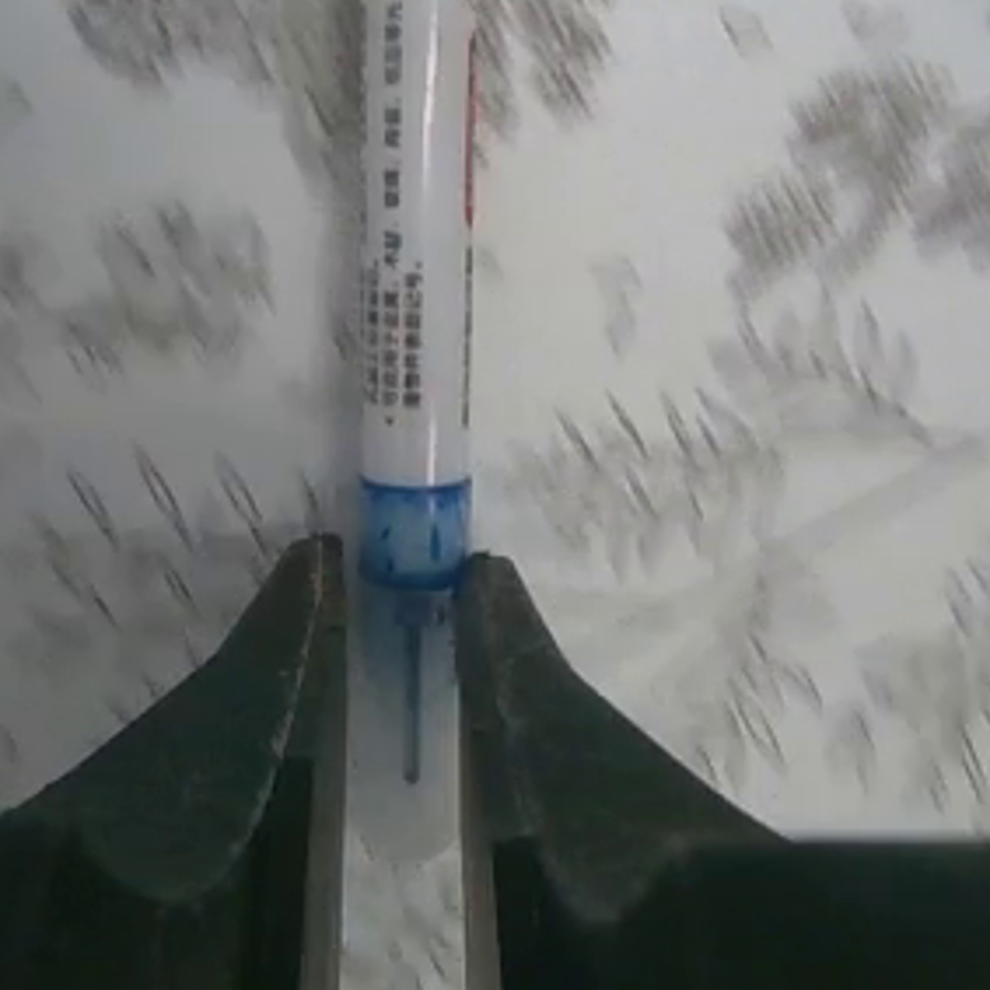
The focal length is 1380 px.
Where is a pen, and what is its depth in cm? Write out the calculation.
Location: (418, 89)
Edge pixels: (365, 171), (470, 171)
Apparent size = 470 - 365 = 105 px
Actual size ≈ 1.1 cm
Distance from the camera = focal length × actual size / apparent size = 1380 × 1.1 / 105 = 14.5 cm
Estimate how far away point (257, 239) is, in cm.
14.4
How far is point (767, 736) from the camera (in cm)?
16.7
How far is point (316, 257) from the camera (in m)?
0.14
